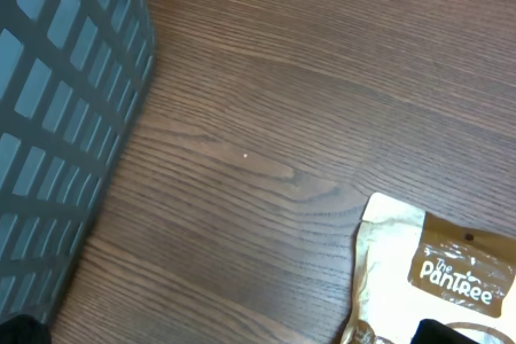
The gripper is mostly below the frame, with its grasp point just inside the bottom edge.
| TCP proximity winner the tan Pantree snack pouch near (446,273) vs the grey lattice basket near (0,81) | The grey lattice basket |
